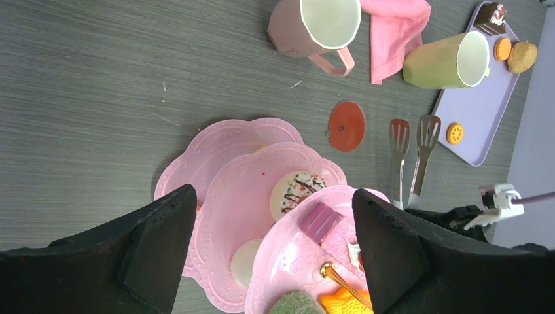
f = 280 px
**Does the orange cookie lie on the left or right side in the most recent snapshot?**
right

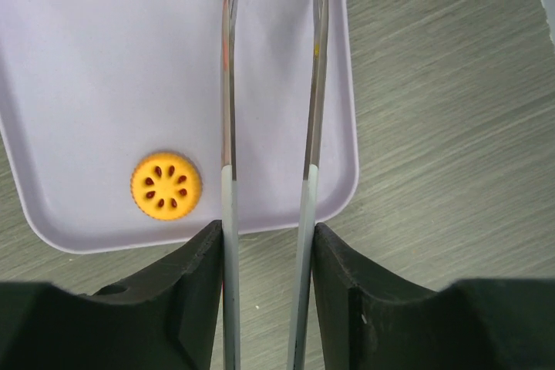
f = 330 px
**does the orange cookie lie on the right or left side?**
left

